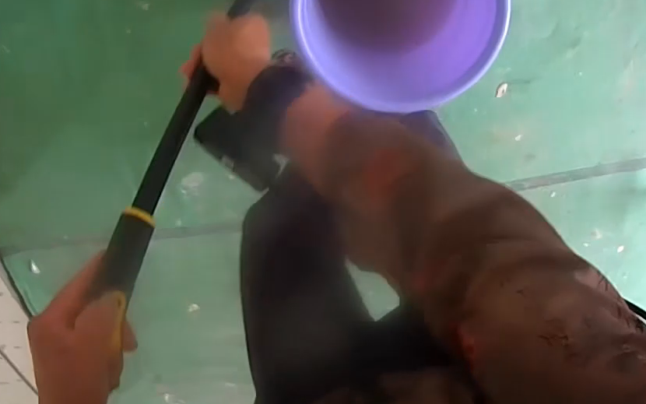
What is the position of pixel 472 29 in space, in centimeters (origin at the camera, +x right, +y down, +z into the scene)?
(25.4, -29.2, 75.2)

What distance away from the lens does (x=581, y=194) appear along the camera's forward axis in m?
1.183

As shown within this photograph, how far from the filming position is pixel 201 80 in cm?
41.7

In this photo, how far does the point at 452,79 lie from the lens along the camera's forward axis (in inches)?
31.25

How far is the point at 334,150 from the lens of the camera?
32.6 centimetres

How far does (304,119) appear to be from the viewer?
0.345 m

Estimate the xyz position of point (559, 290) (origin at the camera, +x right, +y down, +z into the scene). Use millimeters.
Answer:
(116, 47, 215)

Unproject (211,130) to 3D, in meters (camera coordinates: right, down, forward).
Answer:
(-0.087, -0.054, 0.363)

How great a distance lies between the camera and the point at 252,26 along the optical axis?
16.03 inches

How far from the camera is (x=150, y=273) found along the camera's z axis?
1491 millimetres

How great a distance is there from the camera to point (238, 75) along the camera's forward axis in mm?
382

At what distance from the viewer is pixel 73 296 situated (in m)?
0.307
